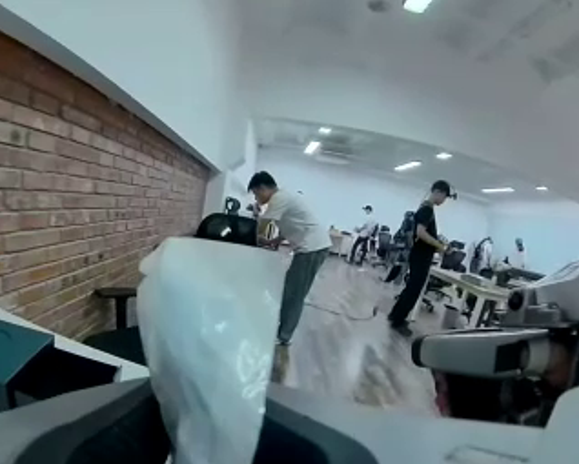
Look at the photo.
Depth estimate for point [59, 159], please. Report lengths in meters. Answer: 0.62 meters.
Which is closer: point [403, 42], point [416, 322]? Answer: Point [403, 42].
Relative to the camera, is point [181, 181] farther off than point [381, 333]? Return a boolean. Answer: False
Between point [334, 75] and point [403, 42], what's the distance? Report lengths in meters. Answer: 0.95 meters.
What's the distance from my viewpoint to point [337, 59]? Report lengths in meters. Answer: 2.85 meters.
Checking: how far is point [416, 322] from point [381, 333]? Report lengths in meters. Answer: 0.89 meters.
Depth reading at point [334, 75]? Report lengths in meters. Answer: 2.86 meters.
